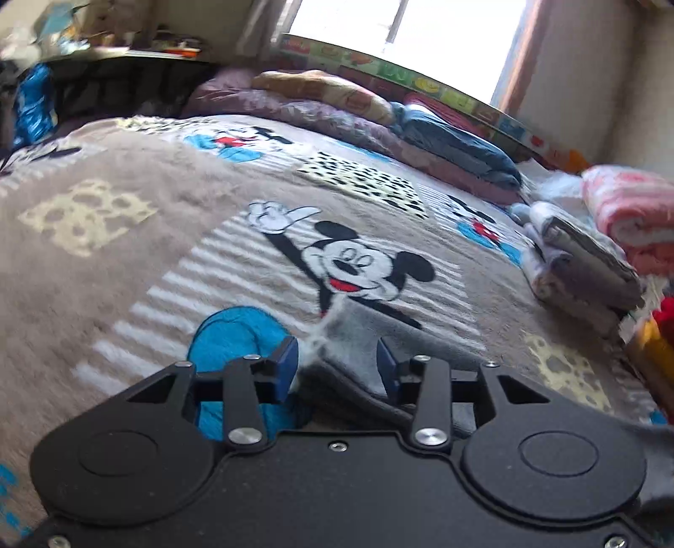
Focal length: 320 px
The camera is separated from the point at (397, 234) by 0.449 metres.
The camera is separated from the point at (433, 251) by 0.441 metres.
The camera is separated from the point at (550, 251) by 0.394 metres.
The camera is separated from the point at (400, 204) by 0.598 metres.
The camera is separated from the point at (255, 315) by 0.226 metres.
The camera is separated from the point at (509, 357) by 0.280 metres.
